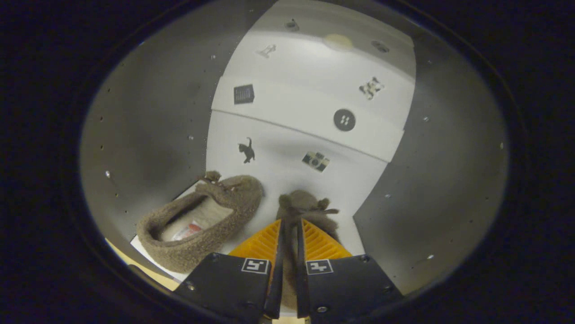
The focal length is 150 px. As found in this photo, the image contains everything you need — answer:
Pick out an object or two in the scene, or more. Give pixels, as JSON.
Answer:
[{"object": "shoe cabinet", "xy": [288, 171]}]

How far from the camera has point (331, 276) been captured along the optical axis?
0.180 feet
